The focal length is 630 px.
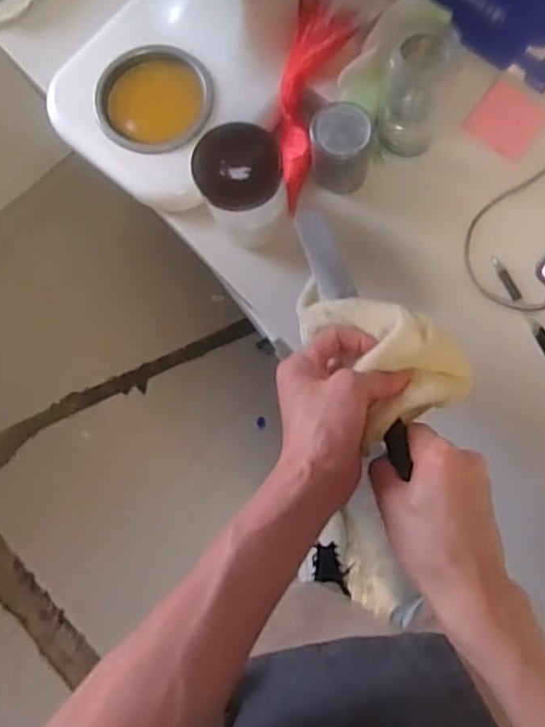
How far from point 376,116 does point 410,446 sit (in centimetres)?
39.1

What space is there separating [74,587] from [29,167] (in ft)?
3.114

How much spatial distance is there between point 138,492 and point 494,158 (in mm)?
1100

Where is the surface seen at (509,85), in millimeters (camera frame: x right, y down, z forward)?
(285, -334, 695)

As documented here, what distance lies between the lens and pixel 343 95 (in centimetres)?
64.9

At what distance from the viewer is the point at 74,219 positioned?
1.590 m

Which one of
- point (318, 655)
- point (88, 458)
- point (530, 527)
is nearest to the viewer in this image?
point (318, 655)

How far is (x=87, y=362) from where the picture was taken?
1676mm

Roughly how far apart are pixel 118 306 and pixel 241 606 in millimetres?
1347

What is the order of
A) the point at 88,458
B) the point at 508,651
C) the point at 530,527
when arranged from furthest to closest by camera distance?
1. the point at 88,458
2. the point at 530,527
3. the point at 508,651

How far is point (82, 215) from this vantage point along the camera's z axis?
5.213 ft

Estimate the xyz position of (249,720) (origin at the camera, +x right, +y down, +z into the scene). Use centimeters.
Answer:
(-1.2, 23.0, 46.4)

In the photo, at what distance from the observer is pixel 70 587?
1488 millimetres

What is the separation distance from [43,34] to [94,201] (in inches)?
32.52

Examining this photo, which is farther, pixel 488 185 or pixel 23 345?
pixel 23 345

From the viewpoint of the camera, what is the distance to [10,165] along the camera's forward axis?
4.852 ft

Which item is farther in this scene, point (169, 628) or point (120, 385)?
point (120, 385)

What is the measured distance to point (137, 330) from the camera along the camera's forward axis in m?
1.674

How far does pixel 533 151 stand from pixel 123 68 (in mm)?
482

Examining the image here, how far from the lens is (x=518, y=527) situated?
0.664m

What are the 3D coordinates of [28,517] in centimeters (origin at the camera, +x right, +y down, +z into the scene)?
(-52.3, 31.9, 150.9)

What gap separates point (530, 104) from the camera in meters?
0.693

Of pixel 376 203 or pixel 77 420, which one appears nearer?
pixel 376 203
